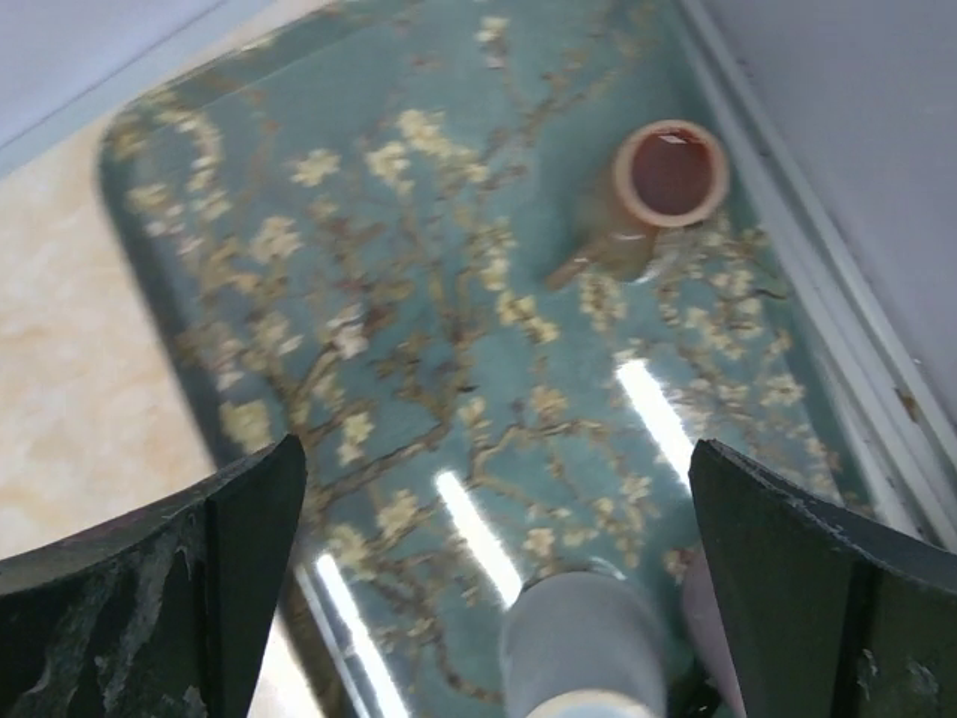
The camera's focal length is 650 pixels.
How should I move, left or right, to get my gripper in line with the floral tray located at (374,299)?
Left, no doubt.
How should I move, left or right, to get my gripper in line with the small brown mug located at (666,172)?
Right, no doubt.
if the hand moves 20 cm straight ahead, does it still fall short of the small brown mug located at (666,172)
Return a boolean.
False
